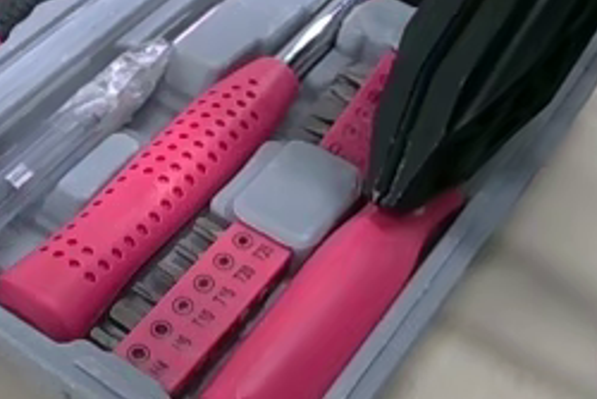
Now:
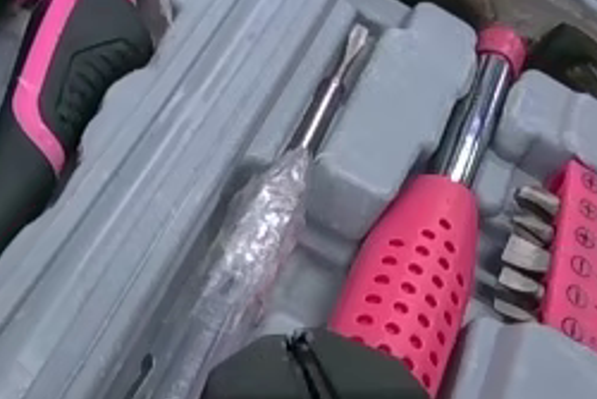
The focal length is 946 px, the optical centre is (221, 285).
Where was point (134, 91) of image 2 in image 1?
[56, 7]
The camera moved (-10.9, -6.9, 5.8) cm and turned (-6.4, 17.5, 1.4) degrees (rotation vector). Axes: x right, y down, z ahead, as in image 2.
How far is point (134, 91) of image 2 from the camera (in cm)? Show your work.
Same point in image 1: (56, 7)
Lens distortion: small
With the camera's turn undone = (56, 7) rotated by (6.4, -17.5, -1.4) degrees = (-294, -144)
Parallax in x = -294 - 134 = -428 px
Pixels from centre = -294 - 221 = -515 px
Depth = (focal length * move right - pixels from centre * move ahead) / parallax = (946 * (-10.9) - (-515) * 5.8) / (-428) = (-10311.4 - (-2987)) / (-428) = -7324.4 / (-428) = 17.1 cm
